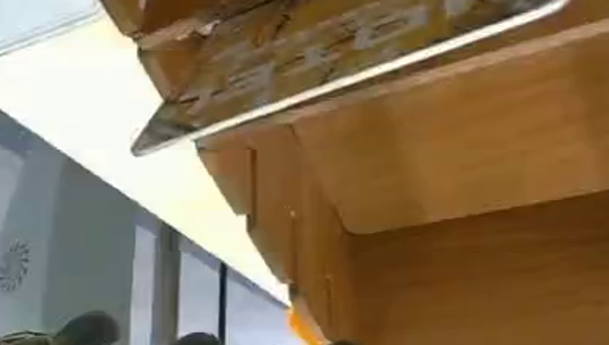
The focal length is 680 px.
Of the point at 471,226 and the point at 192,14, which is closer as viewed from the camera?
the point at 192,14

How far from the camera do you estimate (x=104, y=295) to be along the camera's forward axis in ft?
3.772

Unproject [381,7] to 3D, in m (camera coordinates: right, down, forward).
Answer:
(0.010, -0.022, 0.095)

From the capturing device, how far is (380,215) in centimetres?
22.2

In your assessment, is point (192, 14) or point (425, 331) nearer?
point (192, 14)

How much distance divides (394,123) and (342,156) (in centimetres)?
1.9

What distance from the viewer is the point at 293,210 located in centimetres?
18.8

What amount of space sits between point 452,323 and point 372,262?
0.031 metres

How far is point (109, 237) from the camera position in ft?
3.930

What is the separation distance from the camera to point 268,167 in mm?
178

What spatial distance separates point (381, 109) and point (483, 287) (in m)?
0.061

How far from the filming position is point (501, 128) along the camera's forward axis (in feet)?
0.640

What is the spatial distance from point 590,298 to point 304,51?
0.137 metres

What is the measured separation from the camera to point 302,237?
0.626ft

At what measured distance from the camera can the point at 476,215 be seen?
0.716 ft

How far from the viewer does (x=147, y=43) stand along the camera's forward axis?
13.2 cm

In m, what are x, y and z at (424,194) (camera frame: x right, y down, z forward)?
(0.034, 0.007, 0.214)

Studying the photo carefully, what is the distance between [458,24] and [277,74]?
0.023 metres

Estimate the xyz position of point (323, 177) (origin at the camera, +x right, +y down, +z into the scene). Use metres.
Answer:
(0.005, 0.002, 0.211)

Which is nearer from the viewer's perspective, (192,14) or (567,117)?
(192,14)
